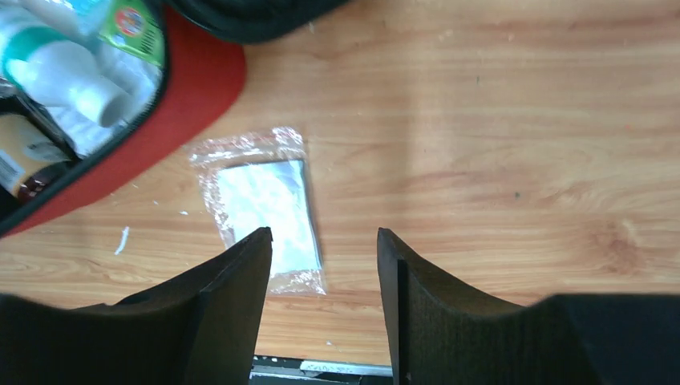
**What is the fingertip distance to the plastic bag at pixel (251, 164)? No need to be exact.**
The straight-line distance between the gripper tips and the plastic bag at pixel (251, 164) is 13 cm.

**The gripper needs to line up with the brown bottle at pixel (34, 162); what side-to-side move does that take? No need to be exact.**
With respect to the gripper tips, the lateral displacement of the brown bottle at pixel (34, 162) is 21 cm left.

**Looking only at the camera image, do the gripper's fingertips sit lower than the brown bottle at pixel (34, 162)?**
Yes.

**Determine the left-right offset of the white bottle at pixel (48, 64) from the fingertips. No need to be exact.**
Measured sideways from the fingers, the position of the white bottle at pixel (48, 64) is 17 cm left.

